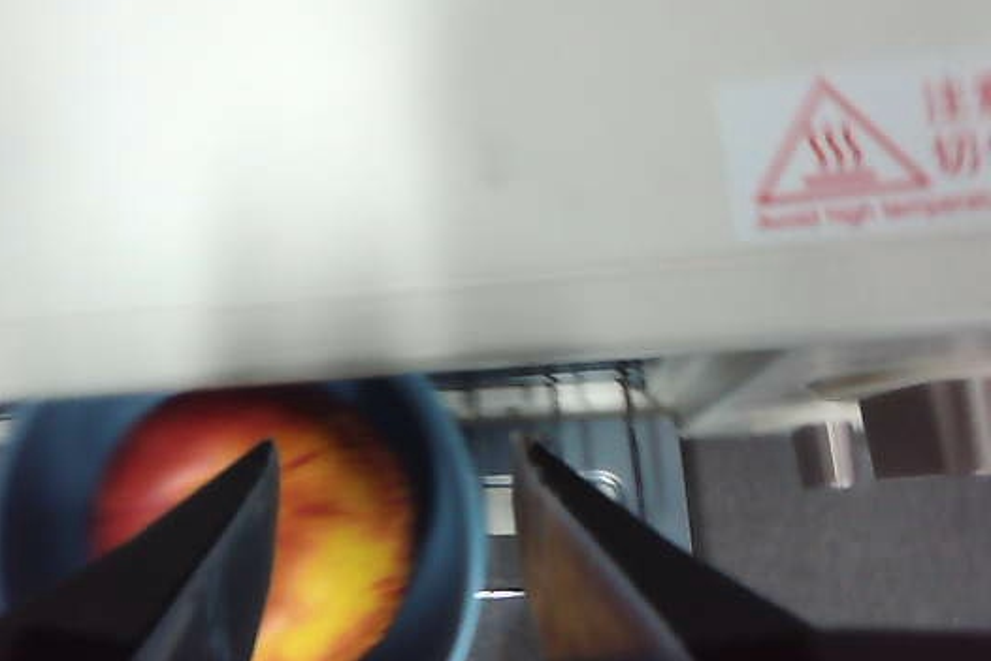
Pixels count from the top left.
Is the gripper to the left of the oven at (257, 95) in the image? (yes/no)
no
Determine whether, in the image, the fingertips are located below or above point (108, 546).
above
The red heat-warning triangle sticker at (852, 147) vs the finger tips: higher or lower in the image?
higher
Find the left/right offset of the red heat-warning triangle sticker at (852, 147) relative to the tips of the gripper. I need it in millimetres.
59 millimetres right
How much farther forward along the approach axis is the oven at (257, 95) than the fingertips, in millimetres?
17 millimetres
